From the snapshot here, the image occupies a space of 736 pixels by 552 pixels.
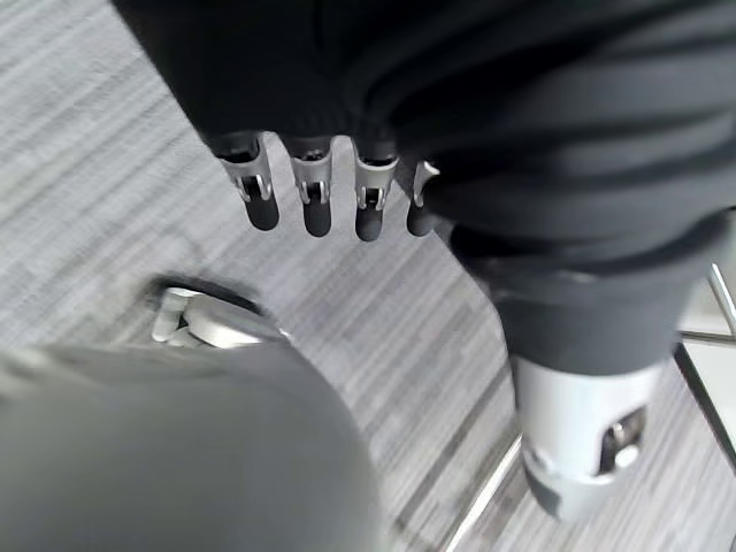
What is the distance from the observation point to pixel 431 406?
764 millimetres

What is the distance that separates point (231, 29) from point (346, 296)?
622 mm

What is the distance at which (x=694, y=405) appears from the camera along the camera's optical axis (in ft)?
3.758

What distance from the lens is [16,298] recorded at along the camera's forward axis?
0.501 meters

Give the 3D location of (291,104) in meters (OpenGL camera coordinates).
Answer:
(-0.019, 0.043, -0.079)

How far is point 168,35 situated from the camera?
64 mm

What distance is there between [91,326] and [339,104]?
24.66 inches

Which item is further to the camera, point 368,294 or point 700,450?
point 700,450

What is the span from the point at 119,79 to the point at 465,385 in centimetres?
82.6

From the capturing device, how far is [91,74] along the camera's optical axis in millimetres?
523

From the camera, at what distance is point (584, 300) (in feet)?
0.203

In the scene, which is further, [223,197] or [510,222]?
[223,197]

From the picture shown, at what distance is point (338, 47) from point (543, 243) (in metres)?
0.048

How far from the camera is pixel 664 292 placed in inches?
2.43

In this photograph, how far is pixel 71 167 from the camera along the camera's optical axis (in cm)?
51.9

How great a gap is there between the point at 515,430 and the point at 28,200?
3.302ft

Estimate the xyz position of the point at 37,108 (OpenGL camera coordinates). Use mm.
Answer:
(-479, 267, -501)

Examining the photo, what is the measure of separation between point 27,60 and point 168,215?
0.898ft

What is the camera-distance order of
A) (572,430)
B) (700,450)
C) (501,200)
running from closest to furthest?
(501,200), (572,430), (700,450)

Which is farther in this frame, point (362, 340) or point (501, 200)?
point (362, 340)

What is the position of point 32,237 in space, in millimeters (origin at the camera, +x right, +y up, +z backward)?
(-486, 84, -505)

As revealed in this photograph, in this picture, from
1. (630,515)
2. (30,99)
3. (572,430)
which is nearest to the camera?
(572,430)

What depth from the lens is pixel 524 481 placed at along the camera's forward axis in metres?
0.875
